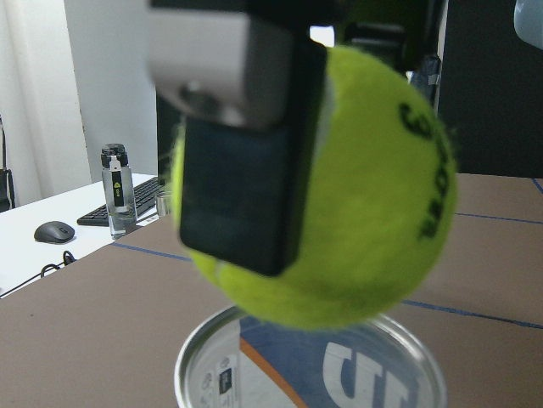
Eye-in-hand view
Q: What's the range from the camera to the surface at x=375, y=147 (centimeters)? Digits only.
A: 9.4
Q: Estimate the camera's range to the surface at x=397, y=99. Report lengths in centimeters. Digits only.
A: 9.4
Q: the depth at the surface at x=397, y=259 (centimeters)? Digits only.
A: 10.3
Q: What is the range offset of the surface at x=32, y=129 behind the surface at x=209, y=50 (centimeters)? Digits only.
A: 222.6
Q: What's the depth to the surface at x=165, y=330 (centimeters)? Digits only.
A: 47.8
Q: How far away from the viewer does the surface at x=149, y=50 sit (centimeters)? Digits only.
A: 7.2
